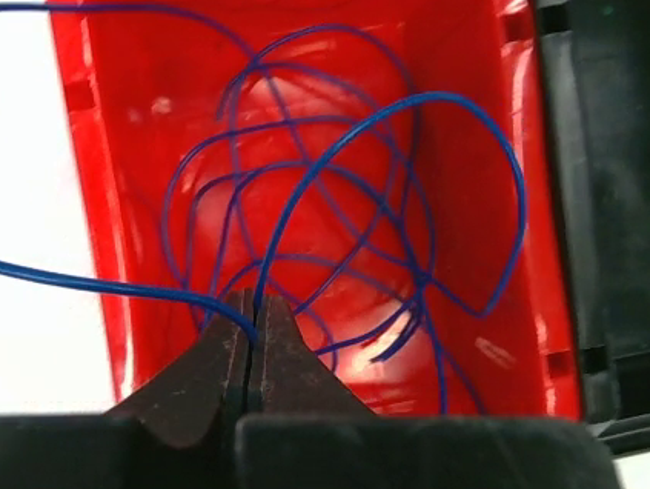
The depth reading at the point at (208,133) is 221mm.
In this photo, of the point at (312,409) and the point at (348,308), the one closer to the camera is the point at (312,409).
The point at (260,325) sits 116mm from the camera.
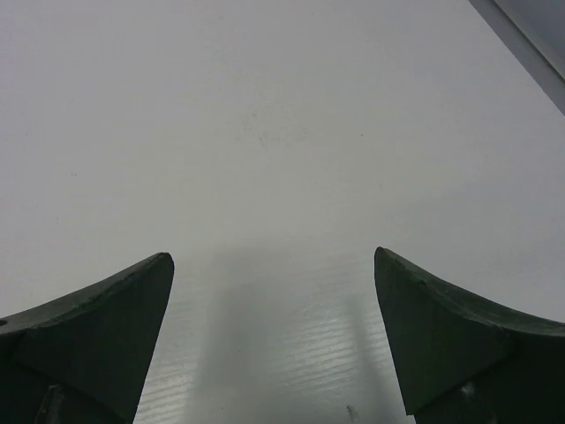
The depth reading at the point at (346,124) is 246mm.
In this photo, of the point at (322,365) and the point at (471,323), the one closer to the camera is the point at (471,323).
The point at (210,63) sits 284mm from the camera.
